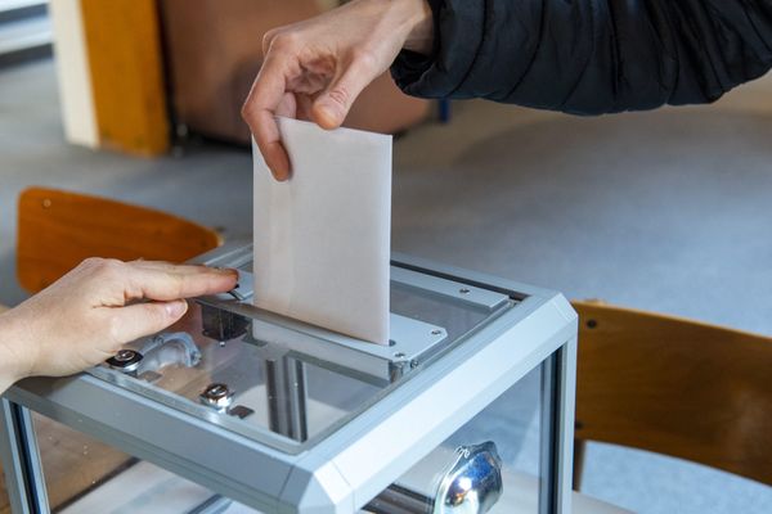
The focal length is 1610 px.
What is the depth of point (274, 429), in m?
1.073
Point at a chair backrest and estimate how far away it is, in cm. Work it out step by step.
Position in the image: (97, 234)
Edge pixels: (19, 234), (215, 234)
Size in the image = 215 - 19 = 196 px
Physical size: about 24.0 cm
Depth = focal length * physical size / size in the image = 1610 * 24.0 / 196 = 197.1 cm
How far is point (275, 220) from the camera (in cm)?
119.0
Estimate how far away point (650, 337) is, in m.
1.626
